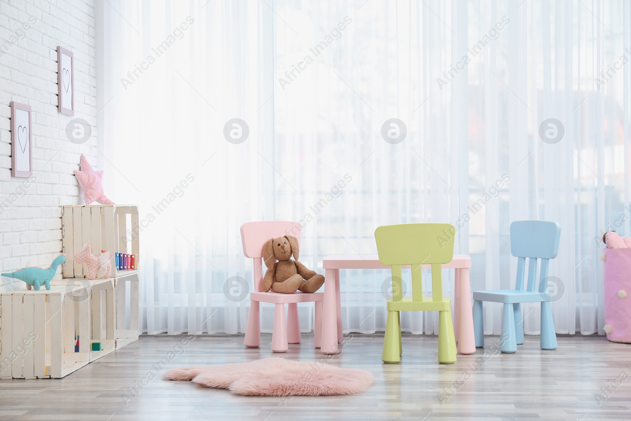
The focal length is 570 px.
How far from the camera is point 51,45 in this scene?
335cm

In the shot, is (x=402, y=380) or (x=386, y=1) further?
(x=386, y=1)

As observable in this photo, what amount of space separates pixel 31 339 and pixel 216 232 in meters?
1.34

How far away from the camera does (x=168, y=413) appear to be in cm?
216

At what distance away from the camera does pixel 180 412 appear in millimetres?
2160

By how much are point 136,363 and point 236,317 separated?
2.93 feet

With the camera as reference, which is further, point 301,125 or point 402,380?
point 301,125

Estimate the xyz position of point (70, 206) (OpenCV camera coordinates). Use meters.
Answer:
(-1.47, -0.03, 3.41)

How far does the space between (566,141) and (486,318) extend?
1.23m

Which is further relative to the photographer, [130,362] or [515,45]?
[515,45]

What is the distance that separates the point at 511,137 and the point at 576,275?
3.16 ft

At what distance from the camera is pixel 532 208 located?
3.63m

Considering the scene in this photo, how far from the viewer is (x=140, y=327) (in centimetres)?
378

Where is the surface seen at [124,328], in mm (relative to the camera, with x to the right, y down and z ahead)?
(-1228, 760, 3672)

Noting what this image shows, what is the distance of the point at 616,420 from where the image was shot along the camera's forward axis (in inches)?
78.6

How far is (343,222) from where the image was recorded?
371cm

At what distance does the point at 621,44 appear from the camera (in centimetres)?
359

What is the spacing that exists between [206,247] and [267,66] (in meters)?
1.26

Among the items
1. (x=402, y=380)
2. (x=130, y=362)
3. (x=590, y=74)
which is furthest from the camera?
(x=590, y=74)

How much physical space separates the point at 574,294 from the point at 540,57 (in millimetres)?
1508

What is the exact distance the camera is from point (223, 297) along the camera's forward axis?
3.77 metres

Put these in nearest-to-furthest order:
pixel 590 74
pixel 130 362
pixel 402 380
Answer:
1. pixel 402 380
2. pixel 130 362
3. pixel 590 74

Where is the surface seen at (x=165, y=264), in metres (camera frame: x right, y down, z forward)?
(-0.99, 0.36, 3.78)
